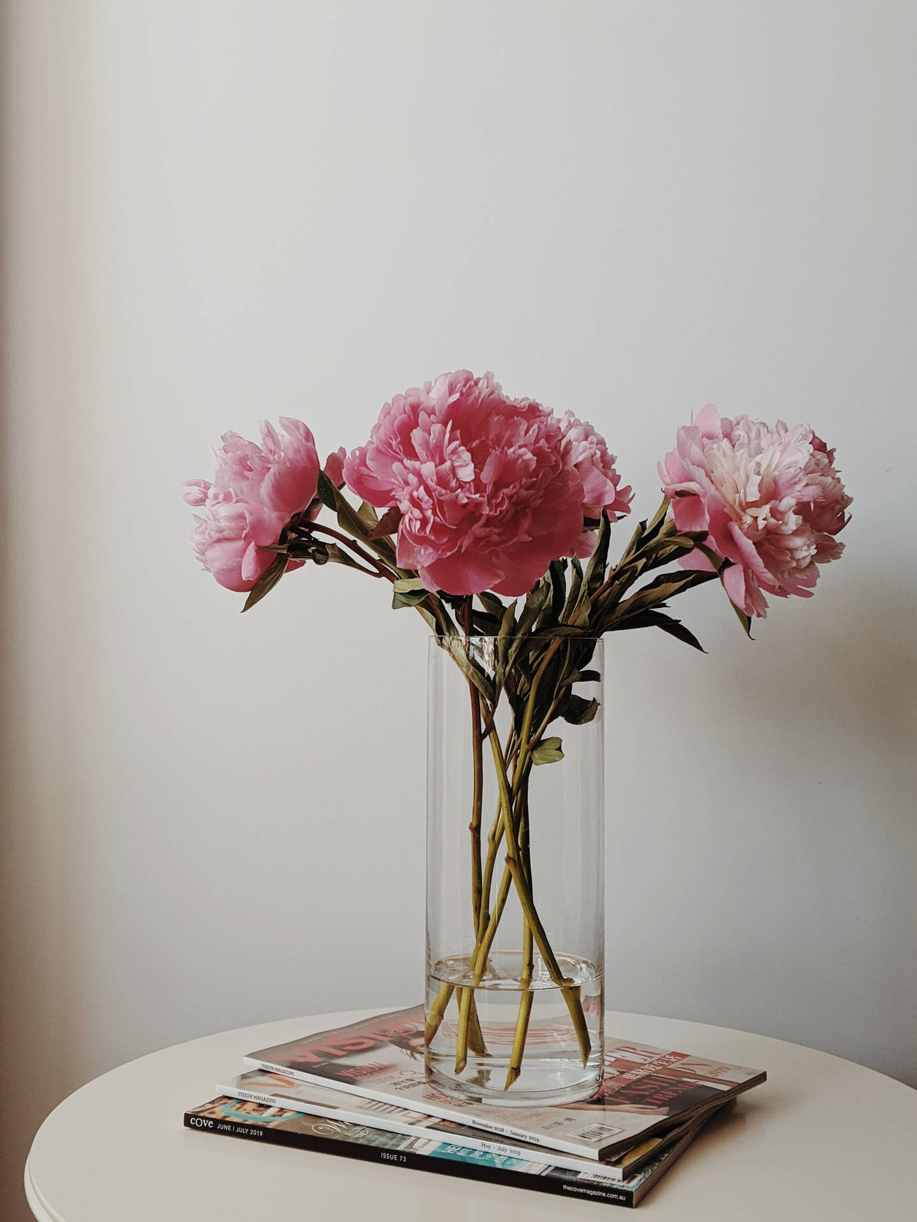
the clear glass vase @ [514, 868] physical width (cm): 10.7
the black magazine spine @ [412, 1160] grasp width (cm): 0.9
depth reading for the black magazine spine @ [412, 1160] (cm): 106.0
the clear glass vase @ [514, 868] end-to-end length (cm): 28.7
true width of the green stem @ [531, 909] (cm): 0.7
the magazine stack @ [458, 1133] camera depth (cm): 107.0
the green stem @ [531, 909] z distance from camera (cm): 112.8
